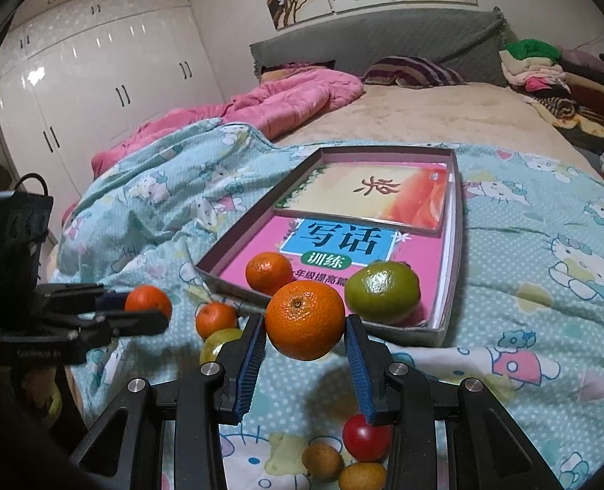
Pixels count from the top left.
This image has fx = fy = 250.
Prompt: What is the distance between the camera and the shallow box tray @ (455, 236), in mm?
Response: The distance from the camera to the shallow box tray @ (455, 236) is 193 millimeters.

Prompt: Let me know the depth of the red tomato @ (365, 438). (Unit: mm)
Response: Measured from the camera, the red tomato @ (365, 438) is 103 millimeters away.

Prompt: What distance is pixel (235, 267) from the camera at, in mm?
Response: Along the camera's viewing axis, pixel (235, 267) is 269 millimeters out.

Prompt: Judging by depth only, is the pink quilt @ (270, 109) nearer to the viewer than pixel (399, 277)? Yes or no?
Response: No.

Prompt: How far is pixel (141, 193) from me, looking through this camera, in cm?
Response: Pixel (141, 193) appears at a camera distance of 39.2 centimeters.

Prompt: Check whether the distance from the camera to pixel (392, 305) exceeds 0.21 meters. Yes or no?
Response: No.

